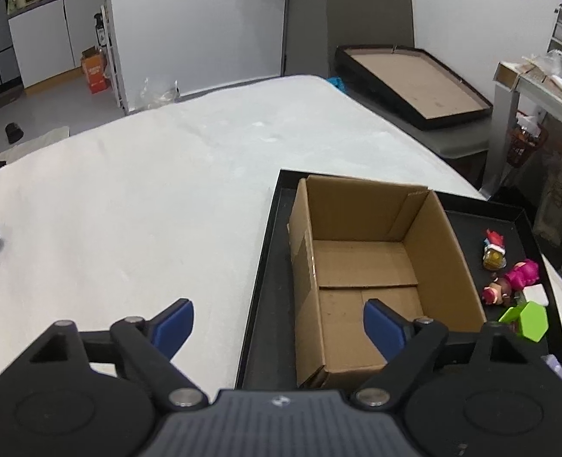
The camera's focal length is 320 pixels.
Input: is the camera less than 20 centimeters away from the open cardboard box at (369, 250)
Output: No
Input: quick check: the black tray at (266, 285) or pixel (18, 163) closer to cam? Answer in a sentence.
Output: Comparing the black tray at (266, 285) and pixel (18, 163), the smaller distance from the camera belongs to the black tray at (266, 285).
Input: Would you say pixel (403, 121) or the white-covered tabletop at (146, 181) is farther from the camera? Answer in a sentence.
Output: Given pixel (403, 121) and the white-covered tabletop at (146, 181), the farther one from the lens is pixel (403, 121).
